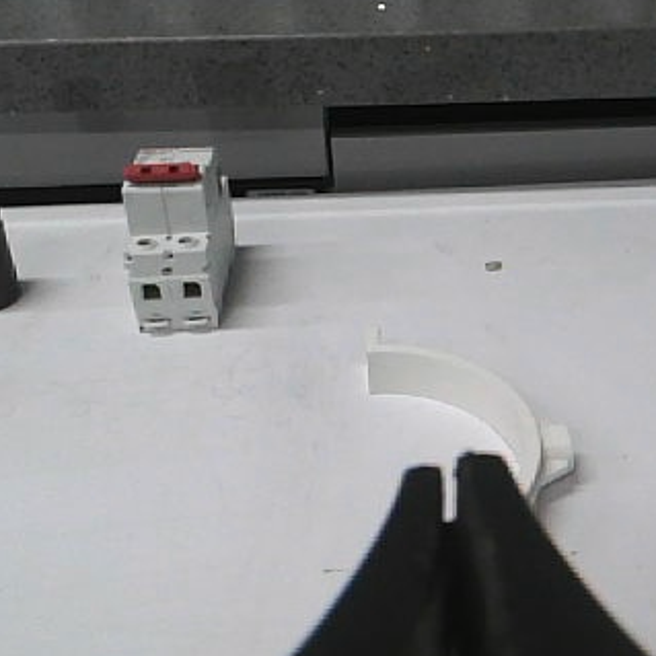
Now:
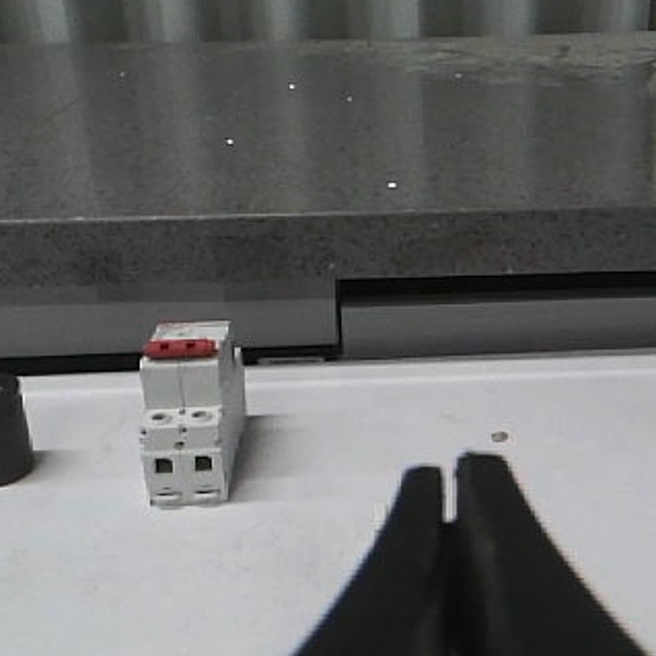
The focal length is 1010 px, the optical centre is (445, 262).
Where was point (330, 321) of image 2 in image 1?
[319, 152]
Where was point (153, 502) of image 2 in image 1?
[142, 329]
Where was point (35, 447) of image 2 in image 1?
[21, 275]
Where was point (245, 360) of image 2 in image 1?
[233, 192]
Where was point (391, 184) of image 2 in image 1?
[381, 5]
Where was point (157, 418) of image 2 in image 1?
[142, 244]
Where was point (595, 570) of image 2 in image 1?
[588, 391]
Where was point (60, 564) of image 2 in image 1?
[51, 387]
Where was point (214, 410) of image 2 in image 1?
[201, 236]
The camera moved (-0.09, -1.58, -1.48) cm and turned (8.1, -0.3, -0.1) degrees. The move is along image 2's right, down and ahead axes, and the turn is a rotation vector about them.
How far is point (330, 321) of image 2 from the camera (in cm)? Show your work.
Same point in image 1: (319, 152)
Lens distortion: small
Corrected for the turn = (319, 152) rotated by (-8.1, 0.3, 0.1) degrees = (325, 295)
Disparity in y = 295 - 321 = -26 px
Pixels from centre = 295 - 262 = 33 px
Depth = (focal length * move down - pixels from centre * move ahead) / disparity = (1010 * (-1.58) - 33 * (-1.48)) / (-26) = (-1595.8 - (-48.84)) / (-26) = -1546.96 / (-26) = 59.5 cm
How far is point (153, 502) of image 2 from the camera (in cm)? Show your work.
Same point in image 1: (142, 329)
Lens distortion: small
Corrected for the turn = (142, 329) rotated by (-8.1, 0.3, 0.1) degrees = (142, 474)
Disparity in y = 474 - 502 = -28 px
Pixels from centre = 474 - 262 = 212 px
Depth = (focal length * move down - pixels from centre * move ahead) / disparity = (1010 * (-1.58) - 212 * (-1.48)) / (-28) = (-1595.8 - (-313.76)) / (-28) = -1282.04 / (-28) = 45.8 cm
